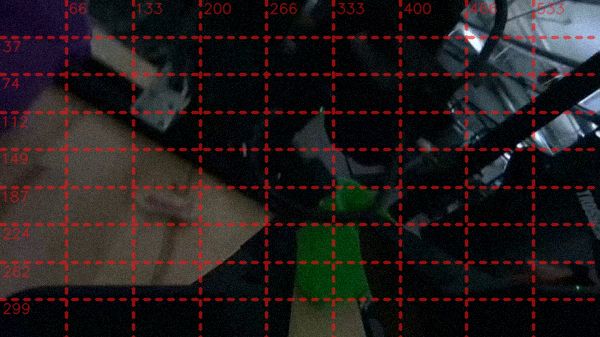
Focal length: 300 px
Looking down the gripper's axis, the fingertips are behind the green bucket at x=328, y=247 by 22.6 centimeters.
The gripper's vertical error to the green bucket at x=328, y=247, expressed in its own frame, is 16.3 centimeters down.
